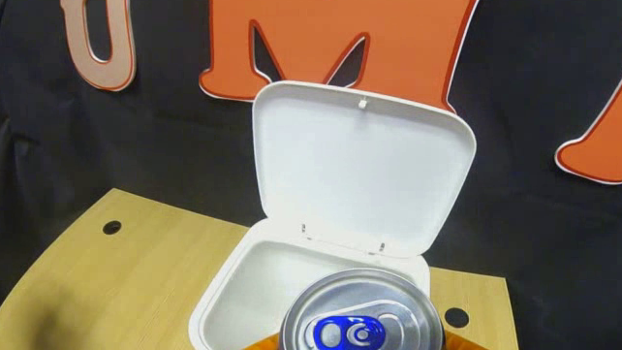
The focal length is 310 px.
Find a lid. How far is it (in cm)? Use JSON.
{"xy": [364, 154], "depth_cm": 24.9}
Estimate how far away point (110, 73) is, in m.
0.36
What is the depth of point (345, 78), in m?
0.32
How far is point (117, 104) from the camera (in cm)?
41.5
